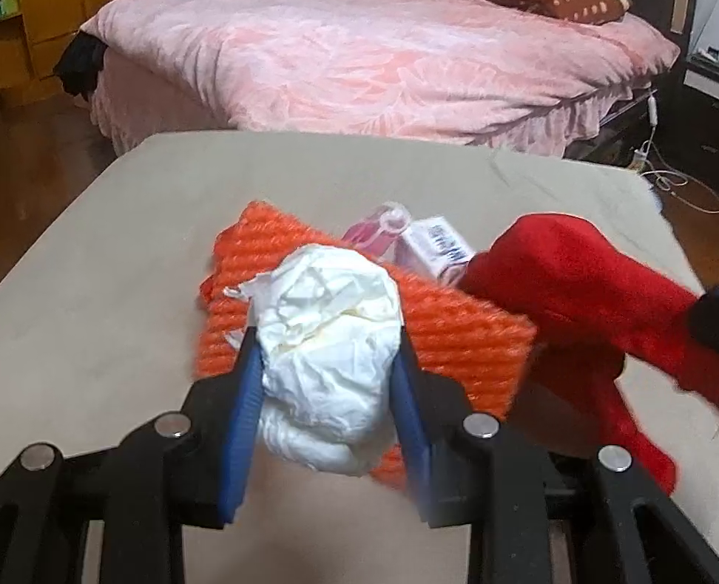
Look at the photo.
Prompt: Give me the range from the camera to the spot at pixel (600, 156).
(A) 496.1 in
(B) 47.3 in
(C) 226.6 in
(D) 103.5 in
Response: (B) 47.3 in

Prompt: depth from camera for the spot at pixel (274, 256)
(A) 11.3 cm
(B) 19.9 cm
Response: (B) 19.9 cm

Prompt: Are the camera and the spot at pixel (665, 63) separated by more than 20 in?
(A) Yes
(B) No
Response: (A) Yes

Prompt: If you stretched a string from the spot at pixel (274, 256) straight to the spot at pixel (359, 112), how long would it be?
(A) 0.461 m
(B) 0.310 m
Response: (A) 0.461 m

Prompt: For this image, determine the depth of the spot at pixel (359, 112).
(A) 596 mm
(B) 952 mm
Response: (A) 596 mm

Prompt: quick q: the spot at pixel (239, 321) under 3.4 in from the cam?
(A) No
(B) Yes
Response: (A) No

